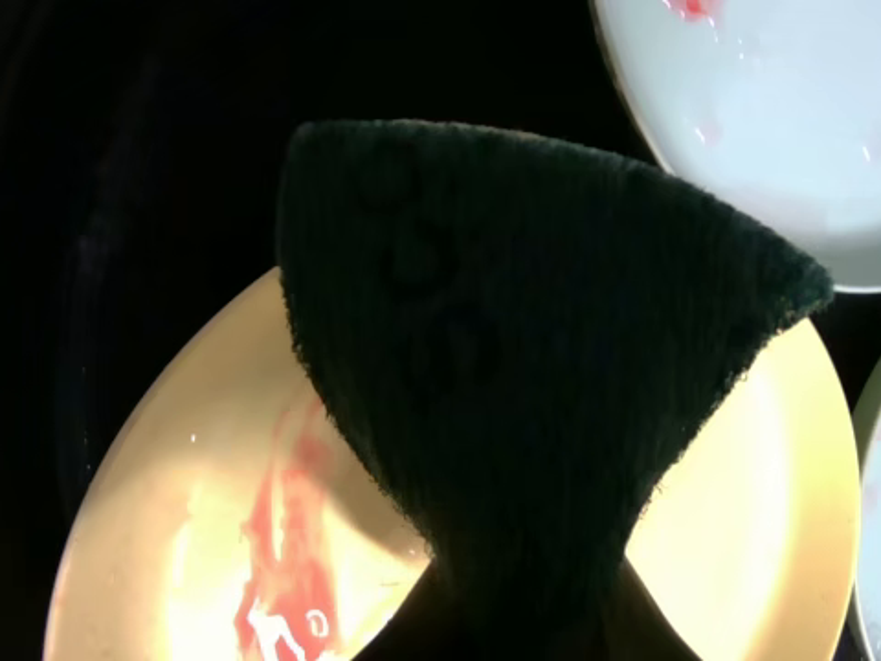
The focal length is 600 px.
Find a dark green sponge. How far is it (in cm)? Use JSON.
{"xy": [538, 300], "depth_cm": 5.8}
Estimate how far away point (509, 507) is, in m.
0.060
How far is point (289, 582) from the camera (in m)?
0.129
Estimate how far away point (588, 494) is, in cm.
6.1
